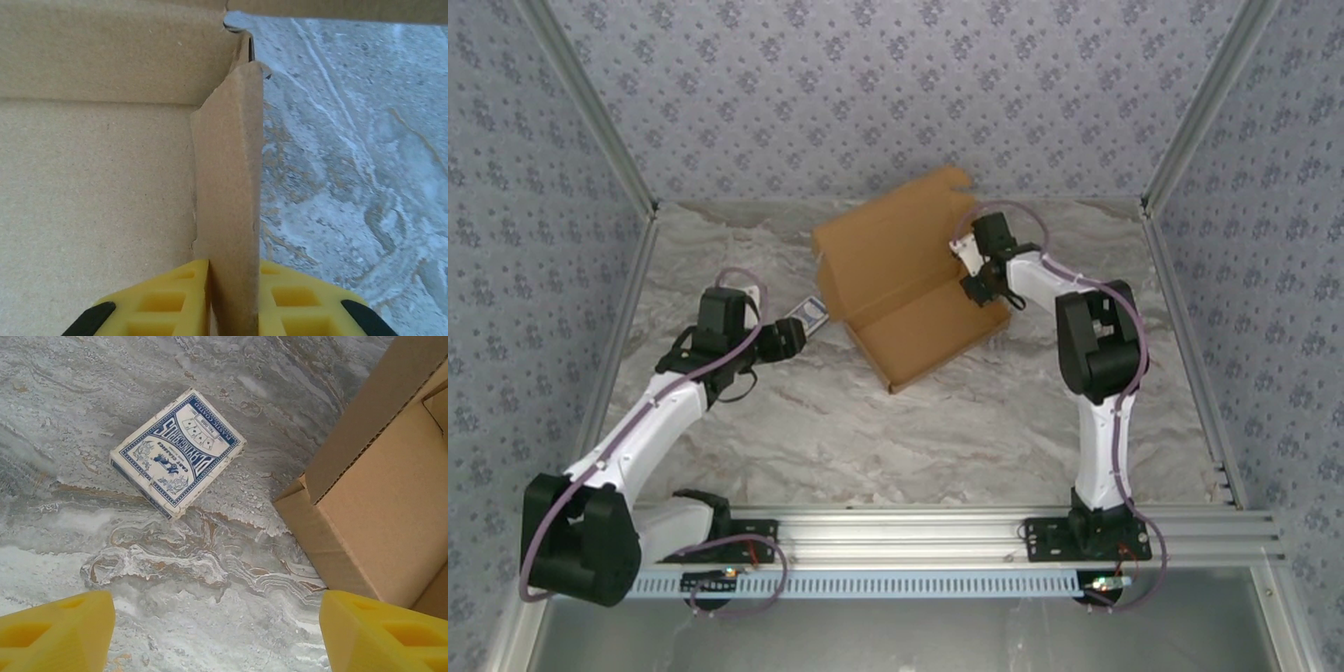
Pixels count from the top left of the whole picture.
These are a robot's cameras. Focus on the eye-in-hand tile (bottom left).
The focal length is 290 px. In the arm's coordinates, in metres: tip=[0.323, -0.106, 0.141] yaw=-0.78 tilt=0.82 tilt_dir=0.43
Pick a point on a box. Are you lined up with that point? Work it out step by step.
Box: at (388, 504)
Where the gripper would land if lowered straight down: (154, 597)
Offset right in the picture ≈ 0.225 m
Offset up in the picture ≈ 0.086 m
Picture right, in the arm's axes = (cos(yaw), sin(yaw)) = (cos(-0.78), sin(-0.78)) = (0.711, -0.703)
Picture up, in the arm's axes = (-sin(yaw), cos(yaw)) = (0.703, 0.711)
Move = offset right × picture right + offset up × picture up = 0.225 × (0.711, -0.703) + 0.086 × (0.703, 0.711) = (0.220, -0.097) m
New position = tip + move = (0.323, -0.106) + (0.220, -0.097) = (0.543, -0.203) m
Distance to move = √(0.220² + (-0.097)²) = 0.240 m
Lined up (within 0.02 m)? 0.240 ≥ 0.02, so no
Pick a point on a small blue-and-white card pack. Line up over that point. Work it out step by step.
Small blue-and-white card pack: at (177, 452)
Where the gripper would land if lowered straight down: (154, 597)
Offset right in the picture ≈ 0.008 m
Offset up in the picture ≈ 0.103 m
Picture right, in the arm's axes = (cos(yaw), sin(yaw)) = (cos(-0.78), sin(-0.78)) = (0.711, -0.703)
Picture up, in the arm's axes = (-sin(yaw), cos(yaw)) = (0.703, 0.711)
Move = offset right × picture right + offset up × picture up = 0.008 × (0.711, -0.703) + 0.103 × (0.703, 0.711) = (0.078, 0.068) m
New position = tip + move = (0.323, -0.106) + (0.078, 0.068) = (0.401, -0.038) m
Distance to move = √(0.078² + 0.068²) = 0.103 m
Lined up before moving (within 0.02 m)? 0.103 ≥ 0.02, so no
